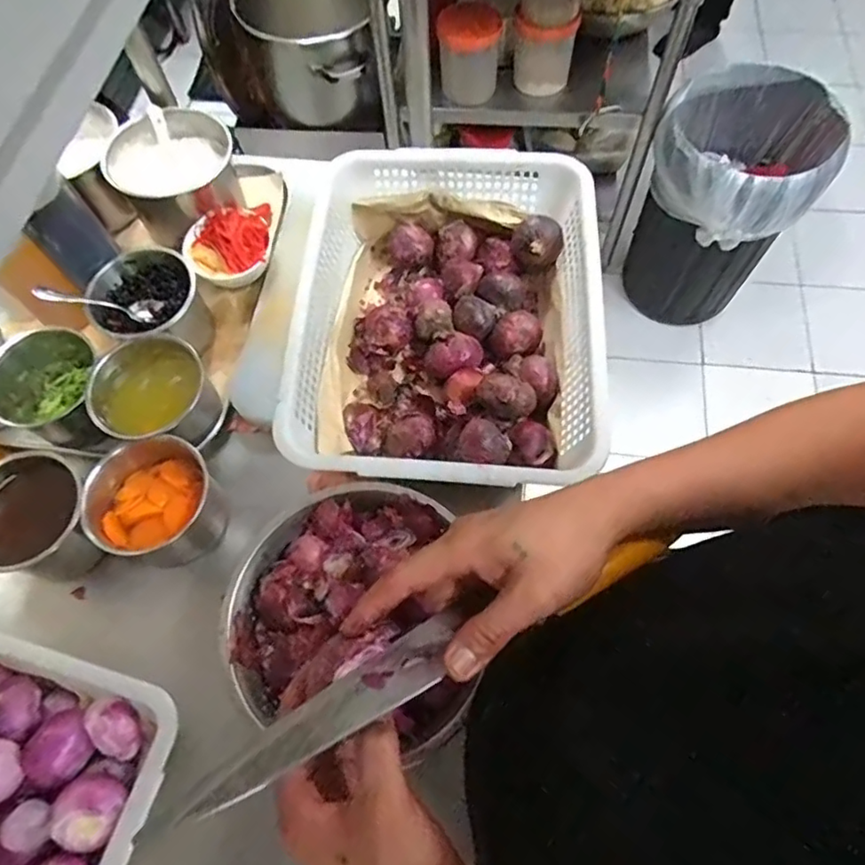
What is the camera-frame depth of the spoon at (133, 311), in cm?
67.4
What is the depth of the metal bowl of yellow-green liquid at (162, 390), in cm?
65.1
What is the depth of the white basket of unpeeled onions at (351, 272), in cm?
64.0
